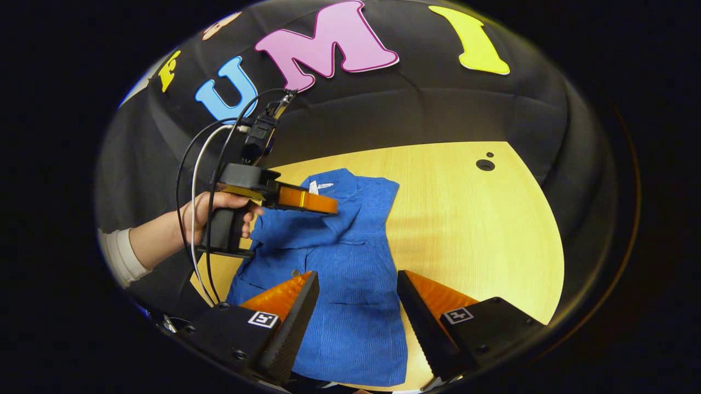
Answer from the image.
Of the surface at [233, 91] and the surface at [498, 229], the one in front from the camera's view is the surface at [498, 229].
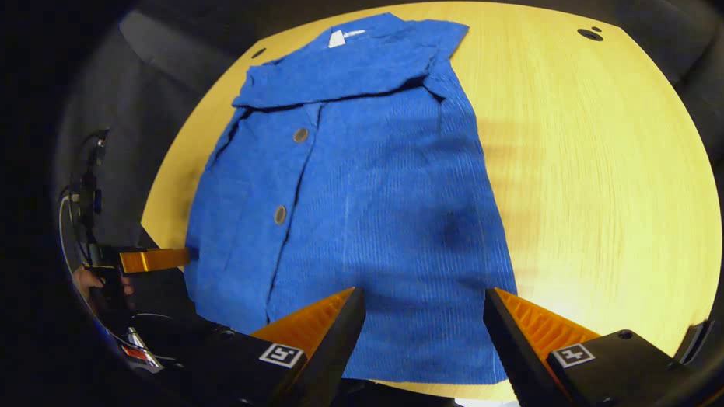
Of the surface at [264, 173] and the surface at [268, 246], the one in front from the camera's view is the surface at [268, 246].
